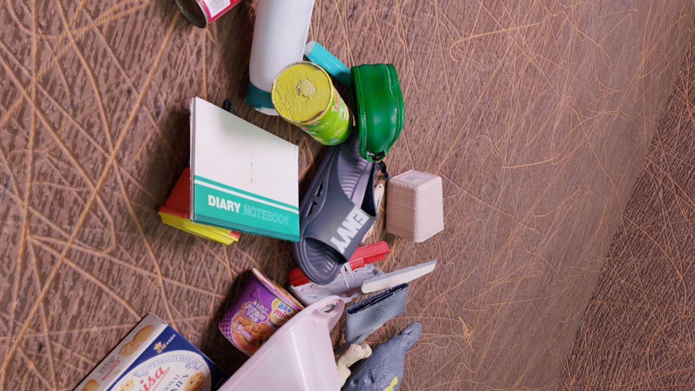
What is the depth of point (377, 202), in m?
0.873
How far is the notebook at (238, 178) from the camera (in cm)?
65.2
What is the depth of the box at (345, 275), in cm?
87.1
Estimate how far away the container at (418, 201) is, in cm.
96.5
